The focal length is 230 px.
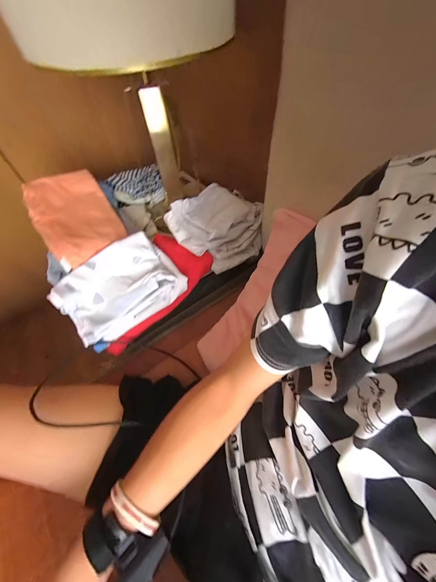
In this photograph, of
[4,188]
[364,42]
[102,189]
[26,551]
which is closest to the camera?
[364,42]

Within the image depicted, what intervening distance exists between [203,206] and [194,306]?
0.899 feet

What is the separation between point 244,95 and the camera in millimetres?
557

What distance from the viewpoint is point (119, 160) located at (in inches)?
42.33

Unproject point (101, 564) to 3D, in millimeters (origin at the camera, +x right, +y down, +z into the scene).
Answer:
(-120, 281, 234)

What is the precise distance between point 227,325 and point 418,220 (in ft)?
1.260

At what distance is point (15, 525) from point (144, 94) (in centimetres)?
81.8

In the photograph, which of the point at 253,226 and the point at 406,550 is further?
the point at 253,226

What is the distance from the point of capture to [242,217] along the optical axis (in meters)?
0.531

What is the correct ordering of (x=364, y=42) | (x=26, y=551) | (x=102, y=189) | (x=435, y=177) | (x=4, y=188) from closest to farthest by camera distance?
(x=435, y=177)
(x=364, y=42)
(x=26, y=551)
(x=102, y=189)
(x=4, y=188)

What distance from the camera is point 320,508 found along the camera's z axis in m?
0.225

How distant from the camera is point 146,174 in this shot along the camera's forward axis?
681 mm

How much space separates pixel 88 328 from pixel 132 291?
0.110 meters

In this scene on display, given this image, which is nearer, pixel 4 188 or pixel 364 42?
pixel 364 42

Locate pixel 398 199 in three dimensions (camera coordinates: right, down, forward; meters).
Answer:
(0.108, -0.055, 0.136)

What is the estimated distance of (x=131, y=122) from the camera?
0.916 meters

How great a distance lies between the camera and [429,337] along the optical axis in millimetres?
145

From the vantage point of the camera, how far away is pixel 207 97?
594 millimetres

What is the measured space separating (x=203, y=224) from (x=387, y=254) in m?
0.469

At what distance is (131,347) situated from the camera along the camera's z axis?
54.0 centimetres

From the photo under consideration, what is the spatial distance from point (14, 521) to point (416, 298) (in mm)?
680

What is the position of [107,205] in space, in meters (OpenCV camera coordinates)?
(-0.285, -0.222, 0.589)

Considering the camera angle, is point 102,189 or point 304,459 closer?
point 304,459
